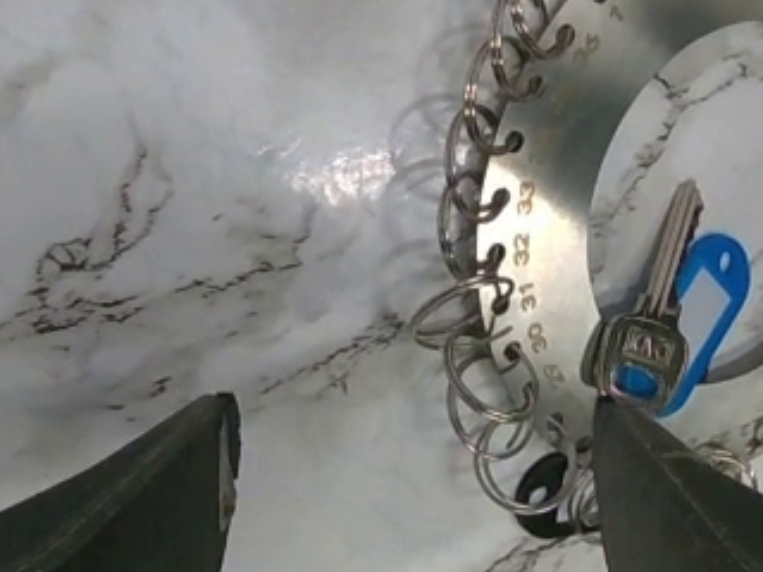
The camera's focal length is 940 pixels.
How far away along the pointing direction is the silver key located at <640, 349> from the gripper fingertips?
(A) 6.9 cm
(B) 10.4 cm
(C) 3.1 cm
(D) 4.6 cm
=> D
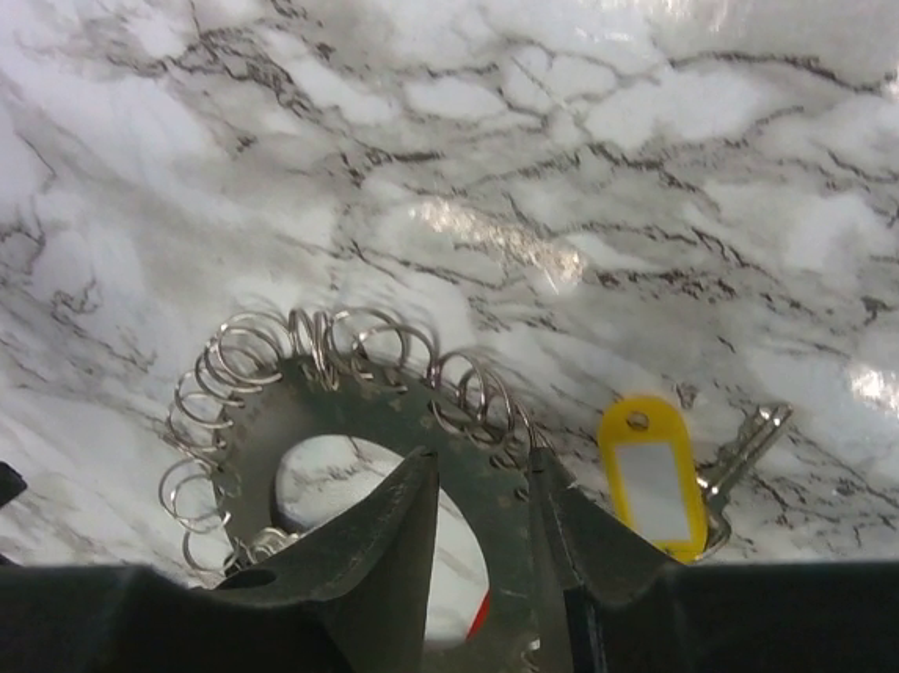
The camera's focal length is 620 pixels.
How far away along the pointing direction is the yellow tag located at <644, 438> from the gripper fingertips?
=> 0.6 cm
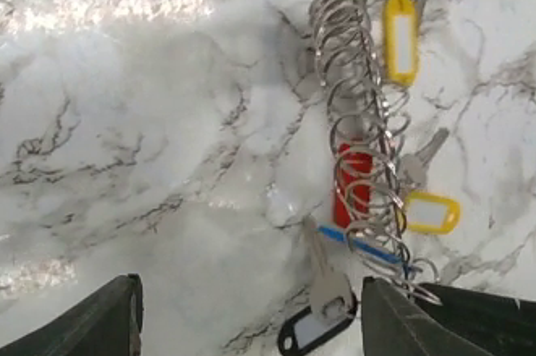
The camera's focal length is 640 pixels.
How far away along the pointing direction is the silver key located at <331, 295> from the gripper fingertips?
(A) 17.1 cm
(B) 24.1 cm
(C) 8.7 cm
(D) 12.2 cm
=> C
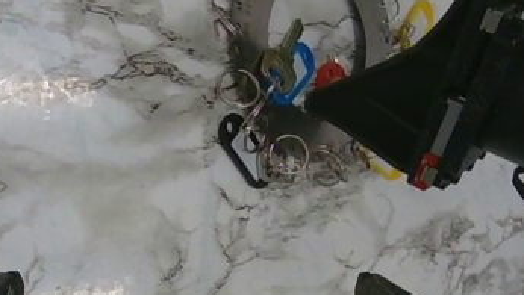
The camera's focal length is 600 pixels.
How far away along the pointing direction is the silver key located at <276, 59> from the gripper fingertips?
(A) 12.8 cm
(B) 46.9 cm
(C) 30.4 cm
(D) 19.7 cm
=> D
